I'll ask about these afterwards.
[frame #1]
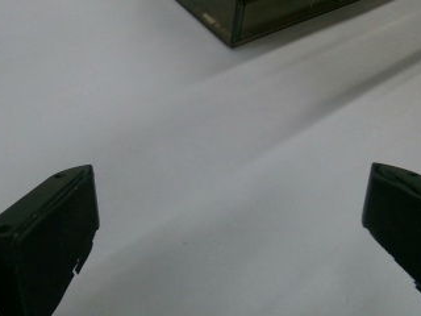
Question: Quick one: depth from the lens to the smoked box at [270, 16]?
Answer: about 21.3 centimetres

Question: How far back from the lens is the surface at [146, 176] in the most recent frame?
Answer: about 15.0 centimetres

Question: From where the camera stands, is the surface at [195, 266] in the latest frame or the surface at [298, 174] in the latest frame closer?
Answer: the surface at [195, 266] in the latest frame

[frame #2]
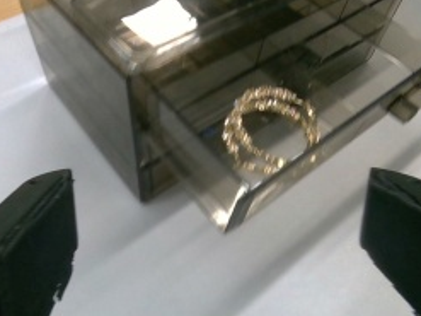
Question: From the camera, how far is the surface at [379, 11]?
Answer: about 27.7 centimetres

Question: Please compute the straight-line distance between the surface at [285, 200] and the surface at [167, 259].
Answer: about 8.5 centimetres

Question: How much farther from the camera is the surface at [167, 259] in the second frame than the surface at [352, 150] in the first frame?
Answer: 4.2 centimetres

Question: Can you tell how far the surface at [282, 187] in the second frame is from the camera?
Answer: about 14.9 centimetres

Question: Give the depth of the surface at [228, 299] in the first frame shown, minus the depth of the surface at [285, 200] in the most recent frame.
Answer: -12.3 centimetres

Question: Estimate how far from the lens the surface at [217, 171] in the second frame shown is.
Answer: about 13.5 centimetres

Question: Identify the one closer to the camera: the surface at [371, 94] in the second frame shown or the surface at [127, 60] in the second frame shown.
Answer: the surface at [127, 60] in the second frame shown

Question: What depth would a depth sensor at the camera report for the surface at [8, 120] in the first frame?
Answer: about 16.3 centimetres

